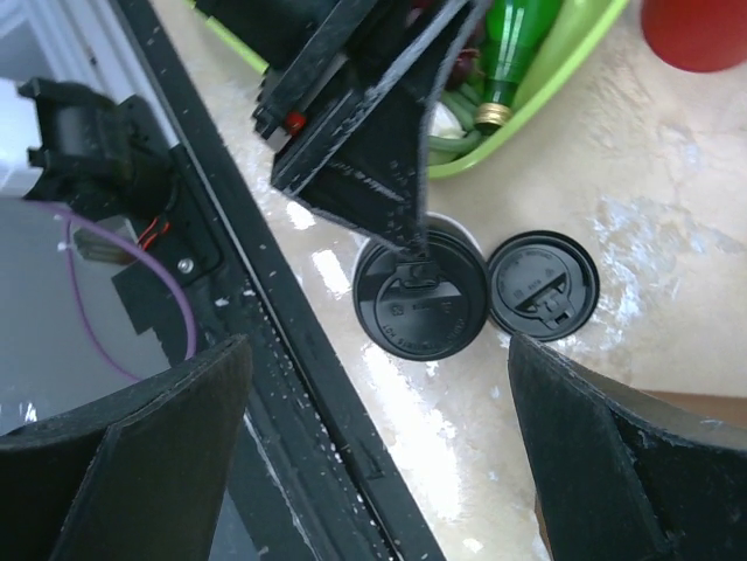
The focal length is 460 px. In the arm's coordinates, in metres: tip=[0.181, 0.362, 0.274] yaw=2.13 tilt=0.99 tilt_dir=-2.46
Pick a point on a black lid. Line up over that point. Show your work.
Black lid: at (421, 310)
Going straight down, the gripper lands at: (423, 339)
Gap right in the image ≈ -0.001 m
Gap up in the image ≈ 0.018 m
Image right, in the arm's axes = (cos(yaw), sin(yaw)) = (cos(2.13), sin(2.13)) = (-0.531, 0.848)
Image up, in the arm's axes = (-sin(yaw), cos(yaw)) = (-0.848, -0.531)
Move = gap right × image right + gap up × image up = -0.001 × (-0.531, 0.848) + 0.018 × (-0.848, -0.531) = (-0.015, -0.010) m
New position = tip + move = (0.181, 0.362) + (-0.015, -0.010) = (0.166, 0.352) m
Length of the move = √((-0.015)² + (-0.010)²) = 0.018 m
Lined up before the move (within 0.02 m)? 0.018 < 0.02, so yes
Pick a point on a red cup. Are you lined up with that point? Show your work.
Red cup: at (698, 35)
Going straight down, the gripper lands at: (423, 339)
Gap right in the image ≈ 0.204 m
Gap up in the image ≈ 0.225 m
Image right, in the arm's axes = (cos(yaw), sin(yaw)) = (cos(2.13), sin(2.13)) = (-0.531, 0.848)
Image up, in the arm's axes = (-sin(yaw), cos(yaw)) = (-0.848, -0.531)
Move = gap right × image right + gap up × image up = 0.204 × (-0.531, 0.848) + 0.225 × (-0.848, -0.531) = (-0.299, 0.054) m
New position = tip + move = (0.181, 0.362) + (-0.299, 0.054) = (-0.118, 0.416) m
Length of the move = √((-0.299)² + 0.054²) = 0.304 m
Lined up (within 0.02 m)? 0.304 ≥ 0.02, so no
